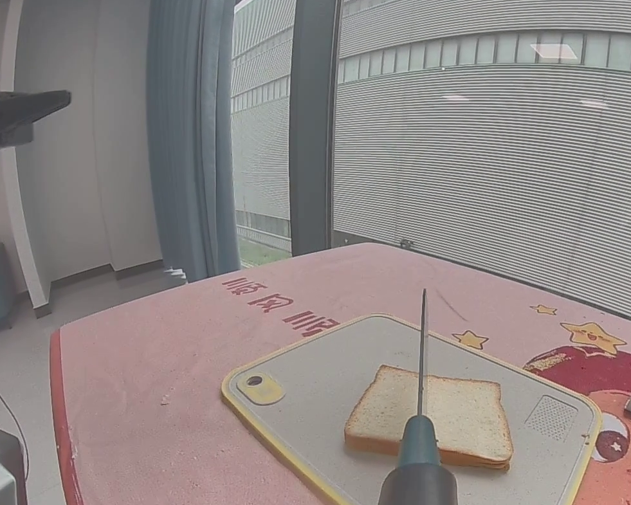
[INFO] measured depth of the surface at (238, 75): 80 inches.
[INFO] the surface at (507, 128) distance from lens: 33 inches.
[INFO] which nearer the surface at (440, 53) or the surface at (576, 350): The surface at (576, 350).
